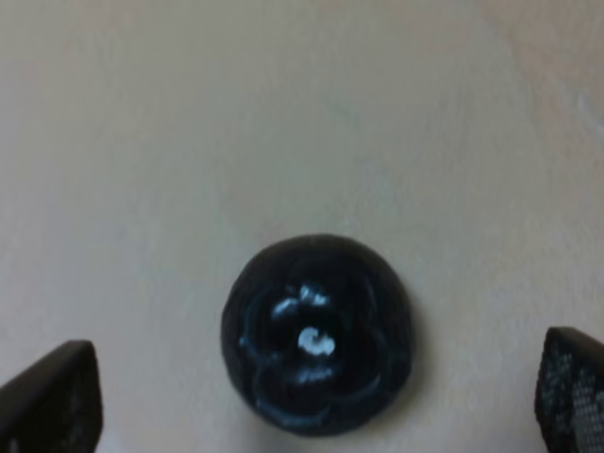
In this picture, how far from the camera is pixel (360, 348)? Report lengths in centimeters. Return JSON.

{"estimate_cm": 15.2}

Can you tell how much farther the camera is from pixel (362, 212) than from the ball near (318, 334)? Report lengths in centimeters. Return JSON.

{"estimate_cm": 5.0}

What's the depth to pixel (505, 301)? Report lengths in centimeters. Return JSON.

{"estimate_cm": 19.9}

